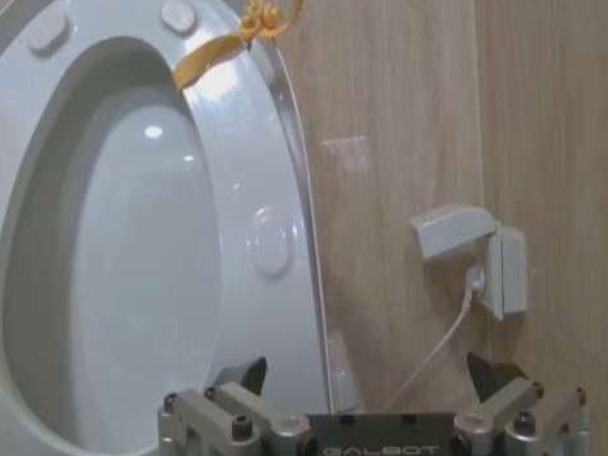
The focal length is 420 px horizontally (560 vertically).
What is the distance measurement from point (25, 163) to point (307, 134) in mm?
387

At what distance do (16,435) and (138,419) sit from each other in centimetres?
9.8

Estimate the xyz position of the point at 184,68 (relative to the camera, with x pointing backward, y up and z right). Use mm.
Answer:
(-420, 114, -112)

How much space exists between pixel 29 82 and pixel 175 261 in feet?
0.620

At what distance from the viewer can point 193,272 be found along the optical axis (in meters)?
0.448

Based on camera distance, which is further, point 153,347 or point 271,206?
point 153,347

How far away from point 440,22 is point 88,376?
620 millimetres

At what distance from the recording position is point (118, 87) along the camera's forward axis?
18.43 inches

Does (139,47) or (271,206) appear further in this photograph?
(139,47)

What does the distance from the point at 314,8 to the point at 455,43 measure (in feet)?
0.780

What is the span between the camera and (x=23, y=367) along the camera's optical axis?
16.22 inches

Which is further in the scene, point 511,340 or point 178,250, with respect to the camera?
point 511,340

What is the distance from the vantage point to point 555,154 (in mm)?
496

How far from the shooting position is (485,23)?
2.198 feet

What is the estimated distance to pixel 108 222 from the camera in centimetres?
46.3

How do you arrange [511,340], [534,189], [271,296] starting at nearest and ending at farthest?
[271,296], [534,189], [511,340]

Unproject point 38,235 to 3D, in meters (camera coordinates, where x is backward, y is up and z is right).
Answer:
(-0.437, -0.006, -0.255)

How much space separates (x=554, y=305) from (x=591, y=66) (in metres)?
0.228

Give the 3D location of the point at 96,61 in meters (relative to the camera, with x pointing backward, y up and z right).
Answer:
(-0.454, 0.126, -0.208)

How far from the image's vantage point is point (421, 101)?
0.678 meters

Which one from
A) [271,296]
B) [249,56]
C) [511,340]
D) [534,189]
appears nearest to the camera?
[271,296]

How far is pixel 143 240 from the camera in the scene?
18.05 inches

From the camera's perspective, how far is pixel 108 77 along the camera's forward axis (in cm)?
46.3
